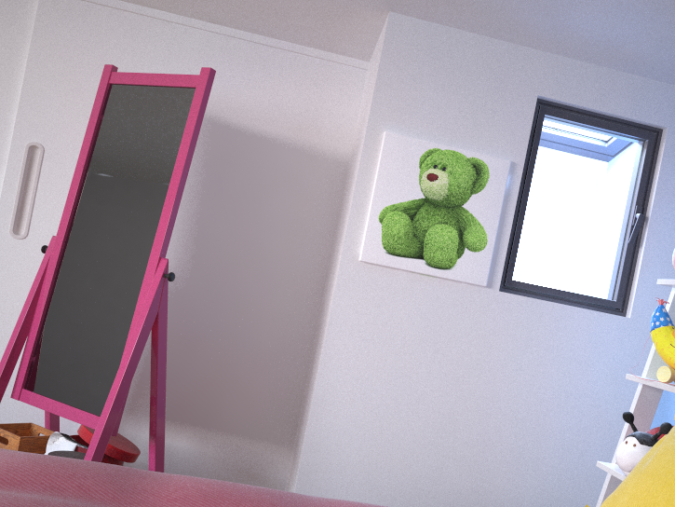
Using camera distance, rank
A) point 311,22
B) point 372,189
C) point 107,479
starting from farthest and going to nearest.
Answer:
point 311,22 > point 372,189 > point 107,479

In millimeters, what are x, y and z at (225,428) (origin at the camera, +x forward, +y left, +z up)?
(3080, 417, -653)

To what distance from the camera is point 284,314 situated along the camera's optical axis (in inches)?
122

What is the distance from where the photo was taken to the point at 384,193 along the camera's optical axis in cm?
277

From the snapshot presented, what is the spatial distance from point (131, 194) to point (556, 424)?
1628 millimetres

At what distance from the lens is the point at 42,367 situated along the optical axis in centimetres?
268

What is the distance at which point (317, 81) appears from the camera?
3141mm

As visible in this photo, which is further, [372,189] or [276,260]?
[276,260]

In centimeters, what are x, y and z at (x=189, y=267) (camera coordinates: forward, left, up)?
(308, 54, -5)

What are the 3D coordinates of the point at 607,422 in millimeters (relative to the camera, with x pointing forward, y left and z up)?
(2858, -961, -601)

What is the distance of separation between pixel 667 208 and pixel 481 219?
2.27 feet

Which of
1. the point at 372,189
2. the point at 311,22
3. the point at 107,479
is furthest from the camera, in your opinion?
the point at 311,22

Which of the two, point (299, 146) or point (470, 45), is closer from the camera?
point (470, 45)

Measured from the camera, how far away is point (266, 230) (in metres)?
3.11

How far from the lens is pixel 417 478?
2782mm

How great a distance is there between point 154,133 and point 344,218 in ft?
2.31

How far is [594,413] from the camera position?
285 centimetres

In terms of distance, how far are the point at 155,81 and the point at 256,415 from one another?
4.09 ft

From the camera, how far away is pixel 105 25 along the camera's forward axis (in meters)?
3.06

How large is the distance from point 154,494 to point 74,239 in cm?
139

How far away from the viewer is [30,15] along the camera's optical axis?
3058mm

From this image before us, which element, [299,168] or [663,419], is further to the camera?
[299,168]

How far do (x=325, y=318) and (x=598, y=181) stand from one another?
1094 millimetres
